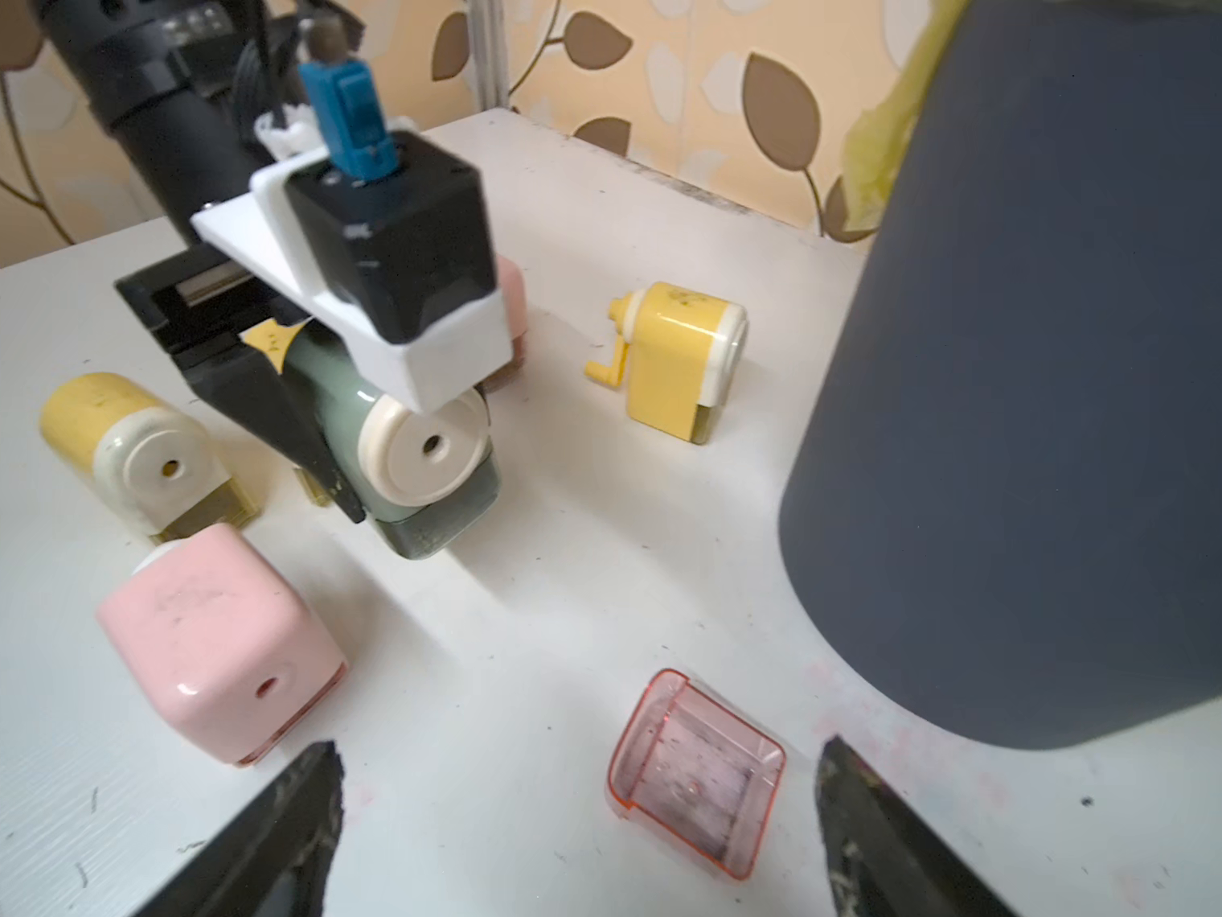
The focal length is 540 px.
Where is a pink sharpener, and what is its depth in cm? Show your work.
Pixel: (212, 643)
Endpoints: (142, 565), (294, 722)
Size in the image = √((294 - 142)² + (722 - 565)²) = 219 px
True size ≈ 8.3 cm
Depth = focal length × true size / size in the image = 540 × 8.3 / 219 = 20.5 cm
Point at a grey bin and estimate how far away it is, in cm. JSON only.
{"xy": [1048, 375], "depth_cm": 14.4}
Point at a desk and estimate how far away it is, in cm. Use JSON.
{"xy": [547, 601], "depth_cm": 29.5}
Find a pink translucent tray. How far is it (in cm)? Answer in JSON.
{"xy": [699, 772], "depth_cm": 24.5}
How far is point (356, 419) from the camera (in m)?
0.189
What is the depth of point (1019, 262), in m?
0.140
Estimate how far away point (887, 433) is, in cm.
19.7
